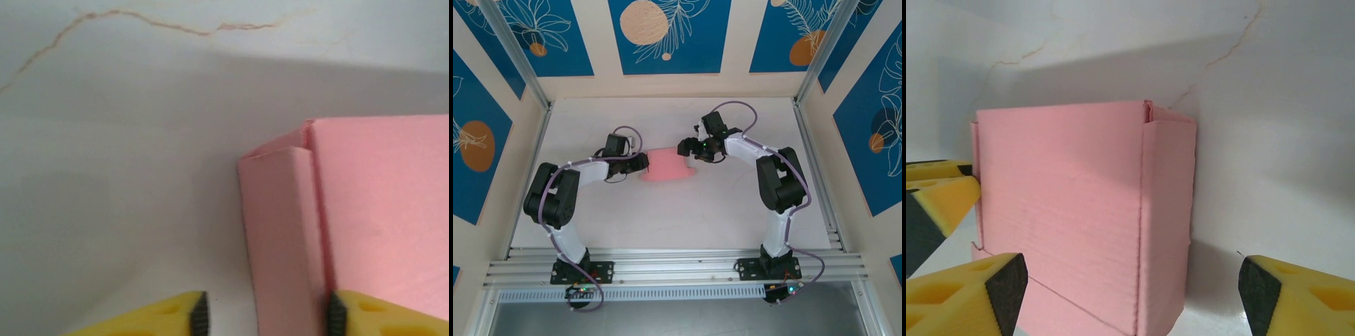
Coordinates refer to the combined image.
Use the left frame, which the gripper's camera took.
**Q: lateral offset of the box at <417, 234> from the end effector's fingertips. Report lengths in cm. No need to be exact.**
5 cm to the right

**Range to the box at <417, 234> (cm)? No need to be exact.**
11 cm

